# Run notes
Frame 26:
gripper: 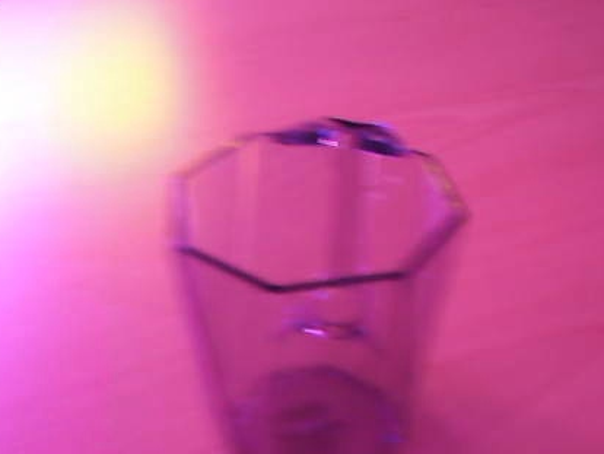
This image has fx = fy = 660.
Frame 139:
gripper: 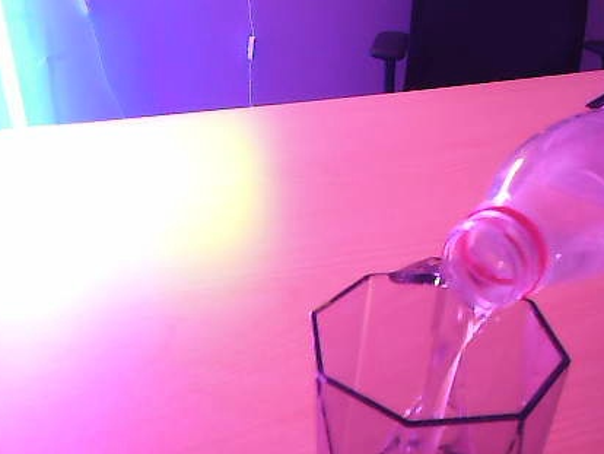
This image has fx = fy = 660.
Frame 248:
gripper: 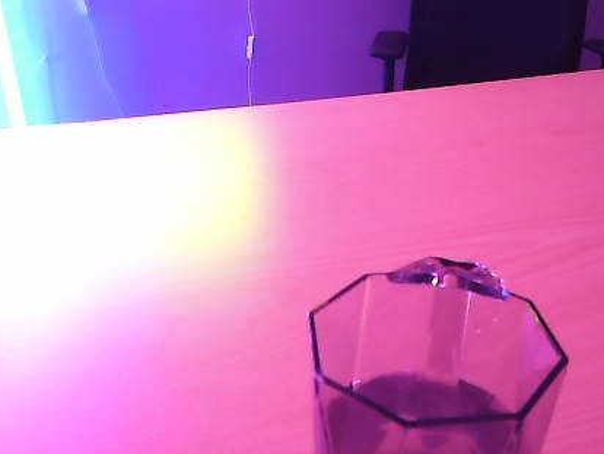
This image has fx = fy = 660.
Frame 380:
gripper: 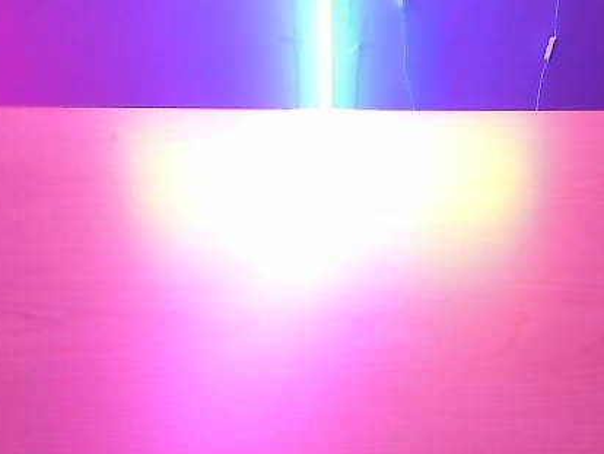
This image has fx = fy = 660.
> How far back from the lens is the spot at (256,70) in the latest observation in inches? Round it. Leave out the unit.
73
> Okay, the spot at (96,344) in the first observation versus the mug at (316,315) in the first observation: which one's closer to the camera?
mug at (316,315) in the first observation
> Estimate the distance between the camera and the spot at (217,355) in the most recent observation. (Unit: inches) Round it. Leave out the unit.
14
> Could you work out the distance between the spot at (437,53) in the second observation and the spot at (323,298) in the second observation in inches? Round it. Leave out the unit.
59
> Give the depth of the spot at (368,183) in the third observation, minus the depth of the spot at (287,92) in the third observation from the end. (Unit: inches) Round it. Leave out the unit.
-56
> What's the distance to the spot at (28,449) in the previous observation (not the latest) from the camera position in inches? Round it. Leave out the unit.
12
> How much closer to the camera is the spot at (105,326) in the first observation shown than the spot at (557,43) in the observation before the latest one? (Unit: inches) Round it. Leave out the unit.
56
